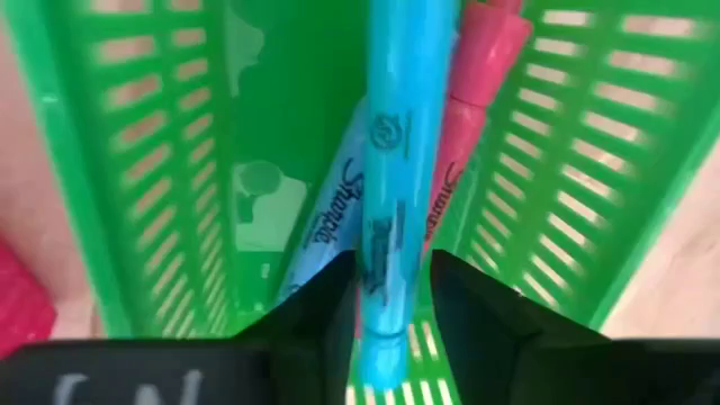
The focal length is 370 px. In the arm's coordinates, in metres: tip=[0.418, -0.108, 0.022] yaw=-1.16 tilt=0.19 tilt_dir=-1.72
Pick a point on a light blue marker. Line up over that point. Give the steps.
Light blue marker: pixel (383, 168)
Spot straight below the gripper: (396, 269)
Offset right in the picture: about -0.008 m
Offset up in the picture: about 0.039 m
Picture right, in the arm's axes = (cos(yaw), sin(yaw)) = (cos(-1.16), sin(-1.16)) = (0.399, -0.917)
Picture up, in the arm's axes = (-sin(yaw), cos(yaw)) = (0.917, 0.399)
Move = offset right * picture right + offset up * picture up = -0.008 * (0.399, -0.917) + 0.039 * (0.917, 0.399) = (0.033, 0.023) m
Target = tip + move = (0.418, -0.108) + (0.033, 0.023) = (0.451, -0.085) m
Distance to move = sqrt(0.033^2 + 0.023^2) = 0.040 m
Lined up already (within 0.02 m)? 0.040 >= 0.02, so no
